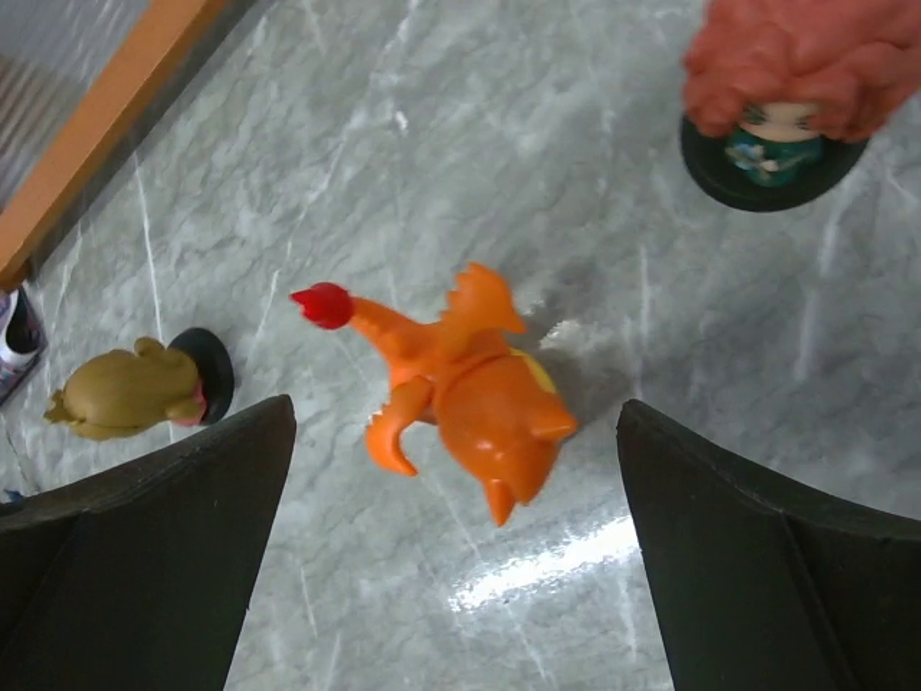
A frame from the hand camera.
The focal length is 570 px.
With respect to the gripper tips, the lateral displacement of the orange creature at 500,416 is 13 millimetres right.
From the viewpoint of this photo, the orange creature at 500,416 is 155 millimetres away.
